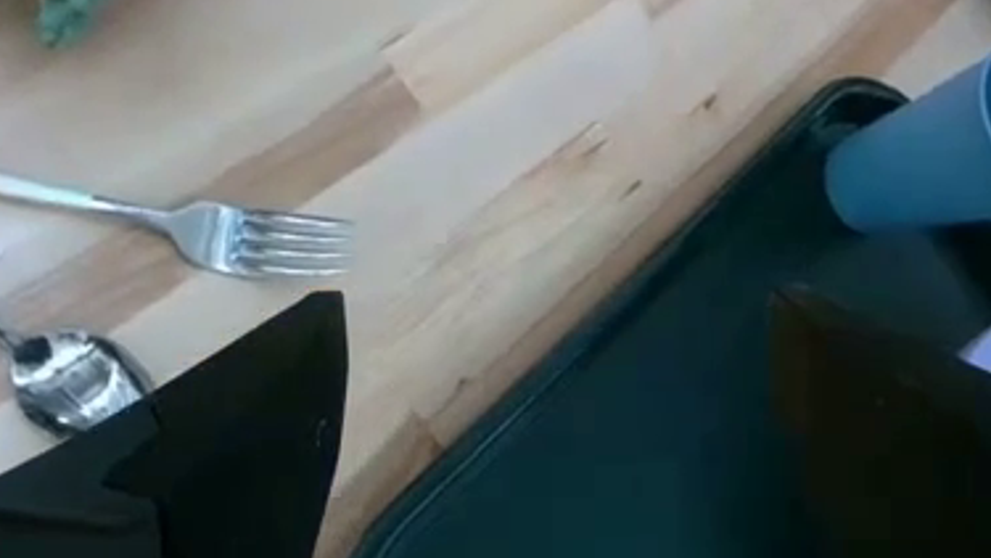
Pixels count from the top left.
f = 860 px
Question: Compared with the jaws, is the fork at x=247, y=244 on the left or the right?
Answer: left

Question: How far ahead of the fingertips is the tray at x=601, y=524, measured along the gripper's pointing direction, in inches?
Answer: approx. 7.6 inches

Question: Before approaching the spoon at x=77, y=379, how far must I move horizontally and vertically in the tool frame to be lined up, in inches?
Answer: left 5.7 inches, down 4.2 inches

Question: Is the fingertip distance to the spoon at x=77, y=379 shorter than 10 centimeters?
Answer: no

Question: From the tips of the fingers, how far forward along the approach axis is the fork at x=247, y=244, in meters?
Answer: approx. 0.203 meters

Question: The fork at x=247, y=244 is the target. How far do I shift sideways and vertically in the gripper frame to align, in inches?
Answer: left 3.9 inches, down 3.2 inches

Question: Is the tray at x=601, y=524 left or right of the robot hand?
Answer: right

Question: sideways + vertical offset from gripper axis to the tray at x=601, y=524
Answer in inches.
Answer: right 1.7 inches, down 8.0 inches

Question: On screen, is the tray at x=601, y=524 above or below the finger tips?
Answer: below

